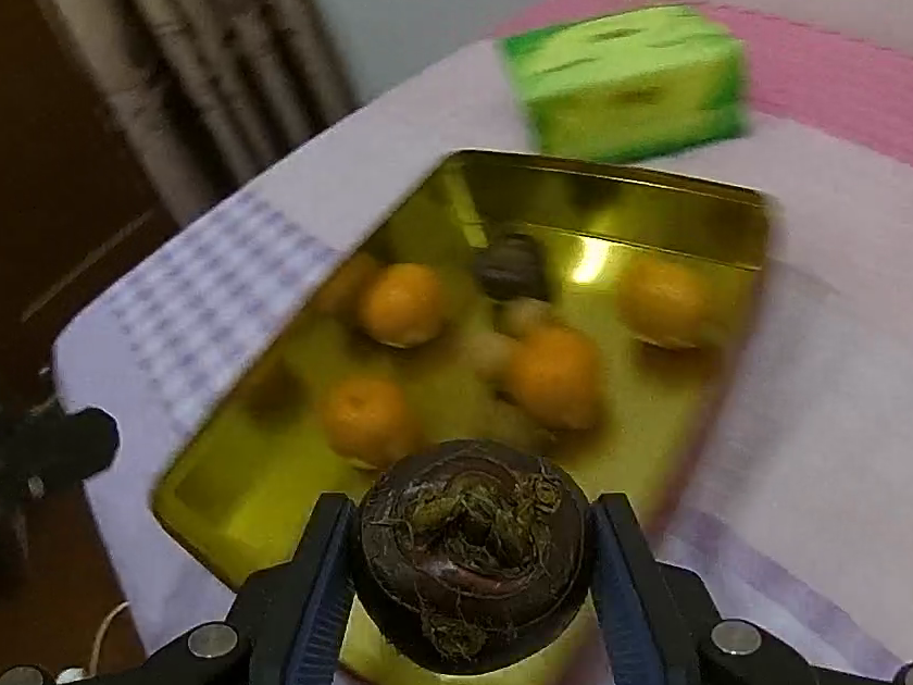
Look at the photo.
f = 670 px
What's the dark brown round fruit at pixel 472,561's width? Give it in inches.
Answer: 1.5
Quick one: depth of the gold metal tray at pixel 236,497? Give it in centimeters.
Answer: 28.4
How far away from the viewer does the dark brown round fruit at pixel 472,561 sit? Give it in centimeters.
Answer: 9.9
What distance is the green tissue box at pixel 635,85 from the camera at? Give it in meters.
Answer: 0.346
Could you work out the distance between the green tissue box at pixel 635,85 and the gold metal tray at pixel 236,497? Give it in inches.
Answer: 11.7
